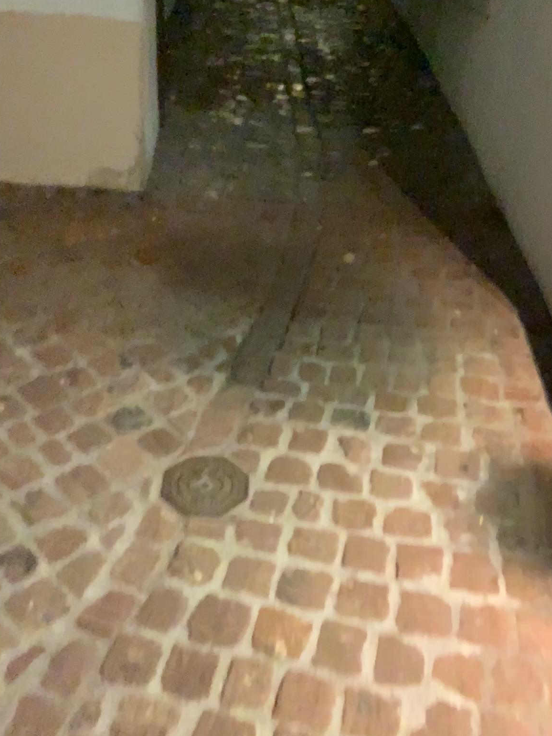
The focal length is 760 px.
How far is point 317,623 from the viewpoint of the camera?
1.41 m

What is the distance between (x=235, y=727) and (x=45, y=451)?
30.8 inches

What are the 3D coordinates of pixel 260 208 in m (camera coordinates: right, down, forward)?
(-0.06, -0.61, 2.95)

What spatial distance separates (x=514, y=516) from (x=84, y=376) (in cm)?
111

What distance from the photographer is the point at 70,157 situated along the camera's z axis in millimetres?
2758

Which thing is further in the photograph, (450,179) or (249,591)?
(450,179)

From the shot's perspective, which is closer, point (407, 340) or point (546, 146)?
point (407, 340)

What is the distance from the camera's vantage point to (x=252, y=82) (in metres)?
4.33

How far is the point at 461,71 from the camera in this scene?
380 centimetres

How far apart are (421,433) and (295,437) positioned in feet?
1.02

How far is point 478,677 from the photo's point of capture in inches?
52.4

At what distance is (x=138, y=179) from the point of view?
288 cm

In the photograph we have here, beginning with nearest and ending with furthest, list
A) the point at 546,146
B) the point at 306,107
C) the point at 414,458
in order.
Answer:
the point at 414,458
the point at 546,146
the point at 306,107

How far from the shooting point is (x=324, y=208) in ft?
9.89

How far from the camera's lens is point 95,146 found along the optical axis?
276cm

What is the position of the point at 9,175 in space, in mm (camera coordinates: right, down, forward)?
(-941, -679, 2745)

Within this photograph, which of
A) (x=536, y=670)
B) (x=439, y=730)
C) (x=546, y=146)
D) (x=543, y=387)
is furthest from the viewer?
(x=546, y=146)

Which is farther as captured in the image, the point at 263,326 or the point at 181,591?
the point at 263,326

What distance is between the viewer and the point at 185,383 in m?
2.01

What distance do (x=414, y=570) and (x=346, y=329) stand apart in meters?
0.92

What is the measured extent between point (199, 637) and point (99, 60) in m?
2.02

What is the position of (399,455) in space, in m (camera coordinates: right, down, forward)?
(0.30, 0.21, 1.81)

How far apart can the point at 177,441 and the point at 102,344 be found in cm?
43
